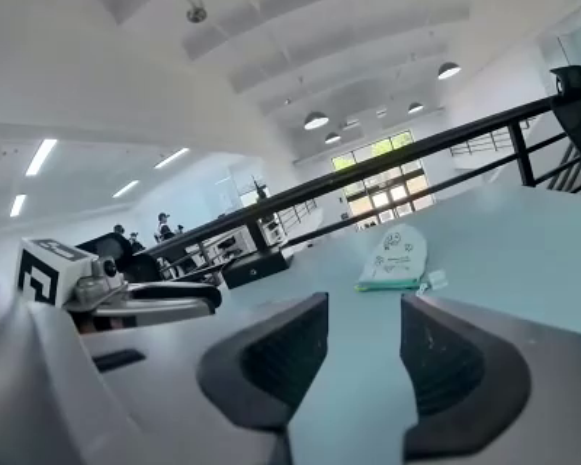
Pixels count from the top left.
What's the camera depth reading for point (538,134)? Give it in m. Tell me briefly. The camera sees point (538,134) at a depth of 1.46 m.
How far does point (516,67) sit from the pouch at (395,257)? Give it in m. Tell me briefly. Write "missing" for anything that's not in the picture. distance from the pouch at (395,257) to point (516,67) is roughly 6.02 m
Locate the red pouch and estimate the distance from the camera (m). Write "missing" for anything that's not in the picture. missing
